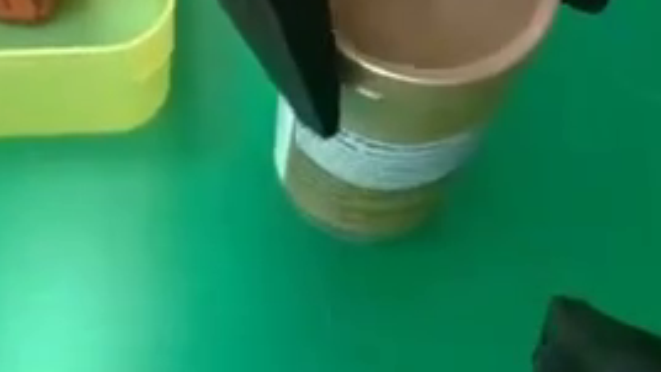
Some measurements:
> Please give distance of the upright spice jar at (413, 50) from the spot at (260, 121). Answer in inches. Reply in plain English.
Estimated: 4.8 in.
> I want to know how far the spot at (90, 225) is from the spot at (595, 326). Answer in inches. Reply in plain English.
My estimate is 8.1 in.
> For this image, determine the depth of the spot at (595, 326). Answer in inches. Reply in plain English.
It's roughly 4.0 in from the lens.
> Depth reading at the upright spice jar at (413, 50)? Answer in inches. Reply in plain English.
I'd estimate 7.1 in.
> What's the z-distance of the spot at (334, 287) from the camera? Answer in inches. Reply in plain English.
I'd estimate 10.8 in.
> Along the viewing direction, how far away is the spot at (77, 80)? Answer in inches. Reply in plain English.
The depth is 9.3 in.
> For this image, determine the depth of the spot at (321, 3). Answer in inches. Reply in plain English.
That's 6.3 in.
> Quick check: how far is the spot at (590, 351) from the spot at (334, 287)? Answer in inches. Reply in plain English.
Estimated: 7.1 in.
